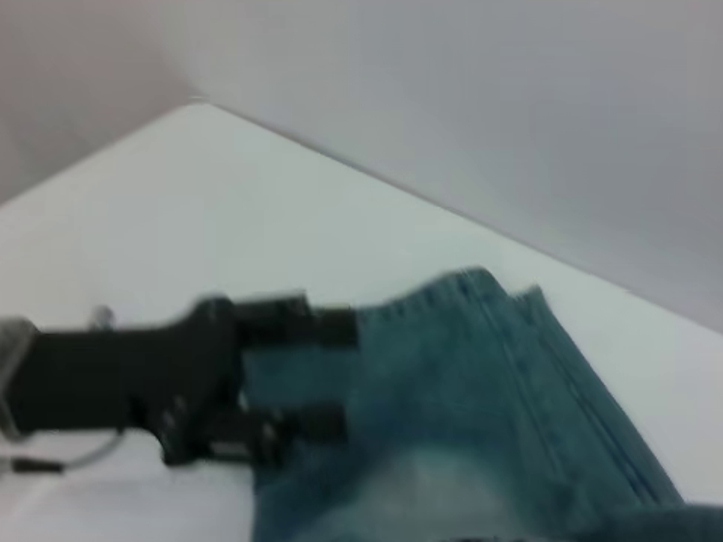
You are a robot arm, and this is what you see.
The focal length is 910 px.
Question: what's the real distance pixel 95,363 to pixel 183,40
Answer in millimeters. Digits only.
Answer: 511

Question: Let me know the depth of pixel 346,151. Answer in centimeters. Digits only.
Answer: 78

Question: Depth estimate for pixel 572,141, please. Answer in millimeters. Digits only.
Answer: 540

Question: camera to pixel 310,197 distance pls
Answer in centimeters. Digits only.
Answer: 78

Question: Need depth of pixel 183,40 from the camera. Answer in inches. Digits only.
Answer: 35

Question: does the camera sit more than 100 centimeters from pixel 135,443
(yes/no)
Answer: no

